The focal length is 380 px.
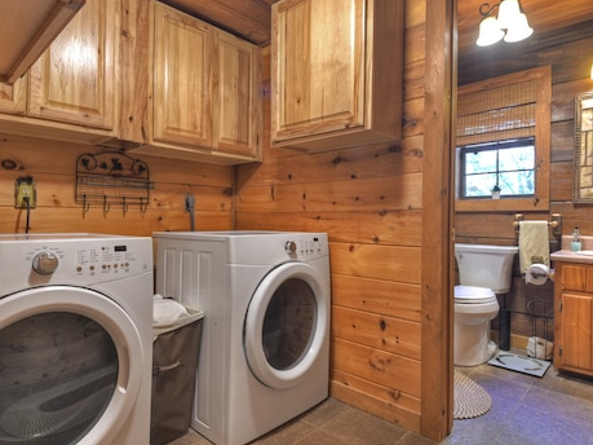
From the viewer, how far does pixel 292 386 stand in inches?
69.6

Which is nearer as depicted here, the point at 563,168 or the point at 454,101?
the point at 454,101

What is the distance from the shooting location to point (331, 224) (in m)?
2.10

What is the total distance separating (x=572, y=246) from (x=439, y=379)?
5.12 feet

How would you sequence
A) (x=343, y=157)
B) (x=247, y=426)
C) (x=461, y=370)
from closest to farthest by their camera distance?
(x=247, y=426), (x=343, y=157), (x=461, y=370)

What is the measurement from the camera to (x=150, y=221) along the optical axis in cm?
216

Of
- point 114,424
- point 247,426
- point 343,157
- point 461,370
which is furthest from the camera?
point 461,370

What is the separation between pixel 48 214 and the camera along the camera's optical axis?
1772mm

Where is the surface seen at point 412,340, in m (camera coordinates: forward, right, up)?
(1.81, 0.53, -0.54)

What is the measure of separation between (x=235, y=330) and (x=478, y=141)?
2.50 m

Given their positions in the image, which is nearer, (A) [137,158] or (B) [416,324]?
(B) [416,324]

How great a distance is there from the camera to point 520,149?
9.70 feet

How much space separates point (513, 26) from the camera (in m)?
2.07

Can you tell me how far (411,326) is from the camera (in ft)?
5.93

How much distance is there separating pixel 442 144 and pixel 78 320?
60.7 inches

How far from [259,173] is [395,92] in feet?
3.38

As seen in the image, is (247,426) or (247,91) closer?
(247,426)

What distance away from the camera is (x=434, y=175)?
66.8 inches

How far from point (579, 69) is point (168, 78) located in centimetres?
268

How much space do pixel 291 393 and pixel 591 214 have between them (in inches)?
89.2

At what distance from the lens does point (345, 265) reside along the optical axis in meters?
2.04

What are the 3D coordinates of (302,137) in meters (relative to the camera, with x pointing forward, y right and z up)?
(1.87, 0.03, 0.42)

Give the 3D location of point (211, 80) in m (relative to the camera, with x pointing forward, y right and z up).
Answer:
(2.09, -0.49, 0.80)
